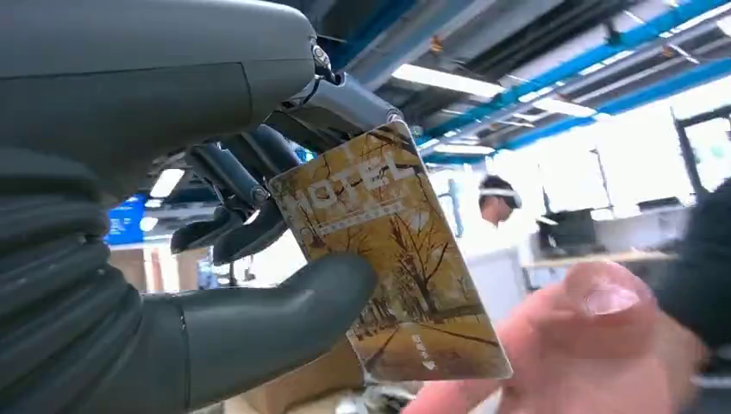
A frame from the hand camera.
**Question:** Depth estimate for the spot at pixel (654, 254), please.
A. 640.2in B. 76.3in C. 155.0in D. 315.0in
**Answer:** B. 76.3in

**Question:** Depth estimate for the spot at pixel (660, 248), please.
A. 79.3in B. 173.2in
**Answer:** A. 79.3in

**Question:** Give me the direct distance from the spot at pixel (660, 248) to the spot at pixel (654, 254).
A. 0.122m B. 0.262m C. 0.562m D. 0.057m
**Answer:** A. 0.122m

